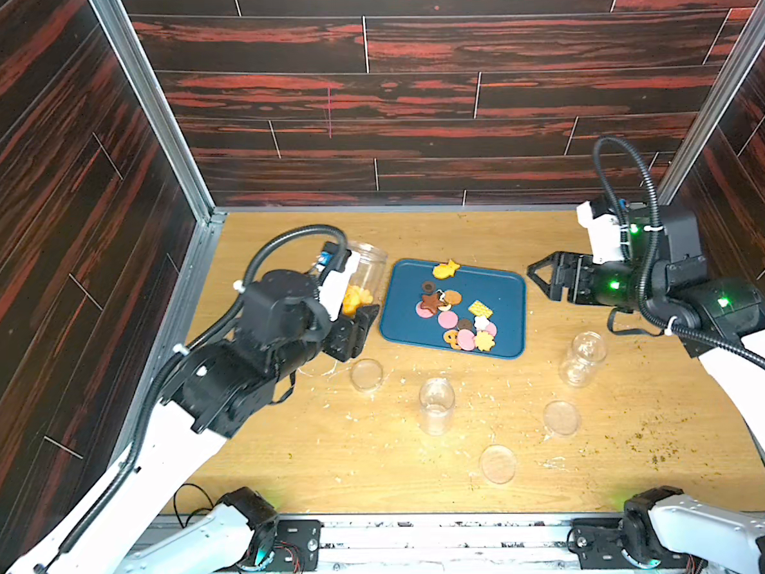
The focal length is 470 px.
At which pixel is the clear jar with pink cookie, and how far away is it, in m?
(588, 346), 0.860 m
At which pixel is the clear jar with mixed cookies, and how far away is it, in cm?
(437, 403), 90.5 cm
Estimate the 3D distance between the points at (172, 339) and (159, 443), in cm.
65.2
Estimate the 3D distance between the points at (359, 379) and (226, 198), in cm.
62.5
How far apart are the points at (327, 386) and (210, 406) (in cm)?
50.2
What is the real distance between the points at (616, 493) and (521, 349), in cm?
29.3
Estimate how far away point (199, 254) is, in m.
1.173
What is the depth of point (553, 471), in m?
0.828
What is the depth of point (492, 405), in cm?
89.8
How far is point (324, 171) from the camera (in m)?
1.166
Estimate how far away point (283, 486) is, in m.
0.811
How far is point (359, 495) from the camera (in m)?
0.804
